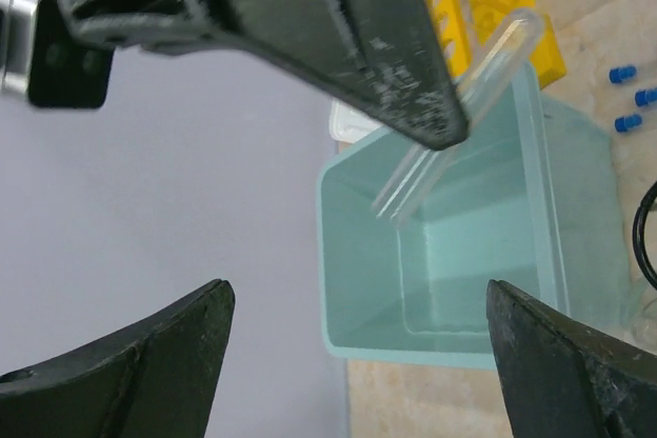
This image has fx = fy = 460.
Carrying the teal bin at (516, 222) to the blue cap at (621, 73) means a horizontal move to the right in the frame.
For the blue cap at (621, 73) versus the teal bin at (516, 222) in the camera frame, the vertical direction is up.
